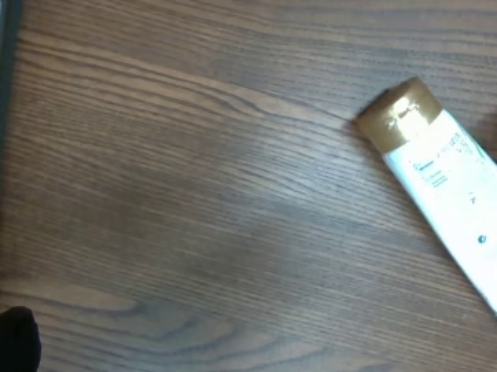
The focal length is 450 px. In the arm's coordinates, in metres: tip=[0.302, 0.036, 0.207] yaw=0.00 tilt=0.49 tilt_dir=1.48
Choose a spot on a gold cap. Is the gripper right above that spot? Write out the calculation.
Gold cap: pixel (396, 118)
Spot straight below the gripper: (248, 233)
Offset right in the picture ≈ 0.095 m
Offset up in the picture ≈ 0.078 m
Picture right, in the arm's axes = (cos(yaw), sin(yaw)) = (cos(0.00), sin(0.00)) = (1.000, 0.000)
Picture up, in the arm's axes = (-sin(yaw), cos(yaw)) = (0.000, 1.000)
Move = offset right * picture right + offset up * picture up = 0.095 * (1.000, 0.000) + 0.078 * (0.000, 1.000) = (0.095, 0.078) m
Goal = tip + move = (0.302, 0.036) + (0.095, 0.078) = (0.397, 0.114) m
Distance to move = sqrt(0.095^2 + 0.078^2) = 0.123 m
Lined up (within 0.02 m)? 0.123 >= 0.02, so no
